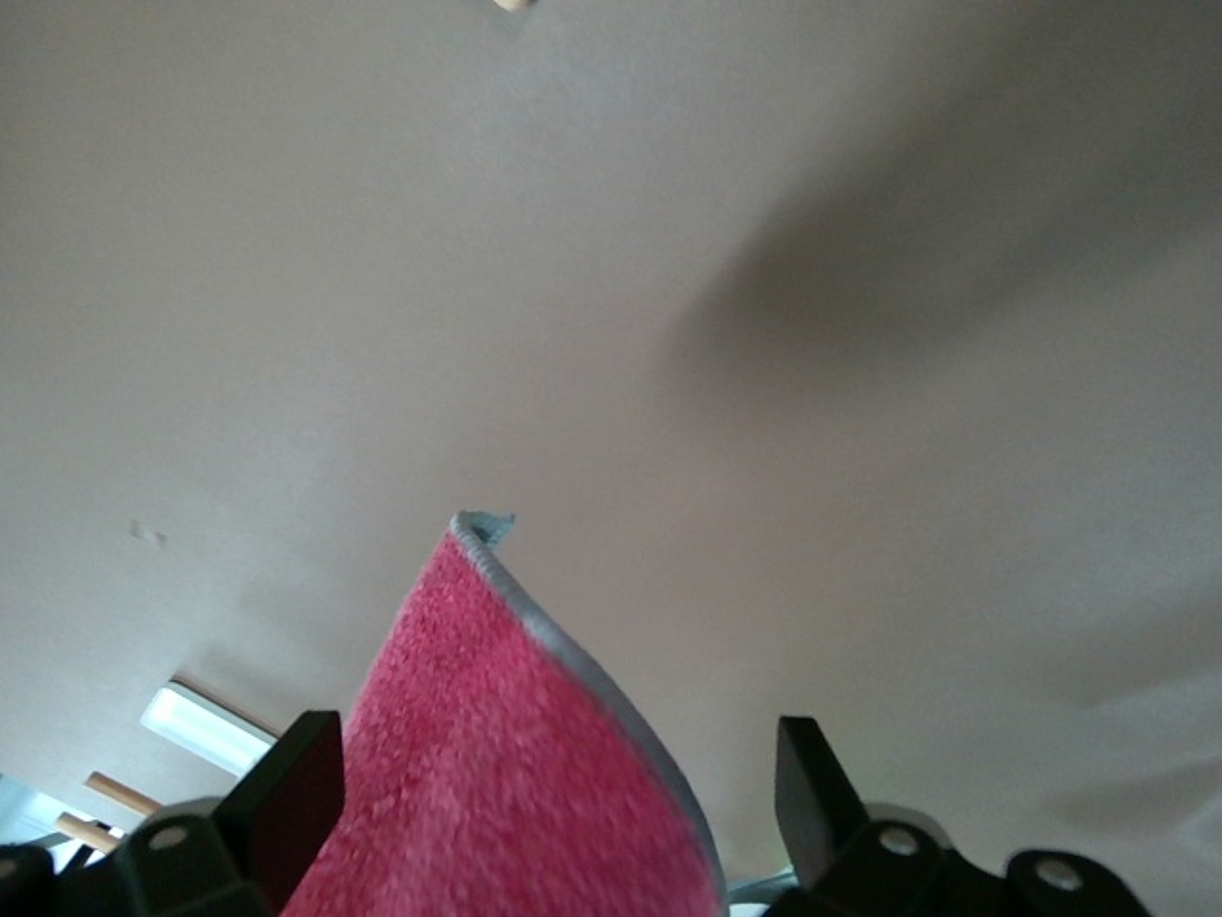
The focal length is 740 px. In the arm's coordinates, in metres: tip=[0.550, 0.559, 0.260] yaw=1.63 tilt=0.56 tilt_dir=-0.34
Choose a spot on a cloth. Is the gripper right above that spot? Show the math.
Cloth: at (478, 763)
Where the gripper would land: (567, 730)
Error right in the picture ≈ -0.020 m
Error up in the picture ≈ -0.009 m
Picture right, in the arm's axes = (cos(yaw), sin(yaw)) = (cos(1.63), sin(1.63)) = (-0.059, 0.998)
Picture up, in the arm's axes = (-sin(yaw), cos(yaw)) = (-0.998, -0.059)
Move = error right × picture right + error up × picture up = -0.020 × (-0.059, 0.998) + (-0.009) × (-0.998, -0.059) = (0.010, -0.019) m
Target = tip + move = (0.550, 0.559) + (0.010, -0.019) = (0.560, 0.540) m
Distance to move = √(0.010² + (-0.019)²) = 0.021 m
Lined up (within 0.02 m)? 0.021 ≥ 0.02, so no
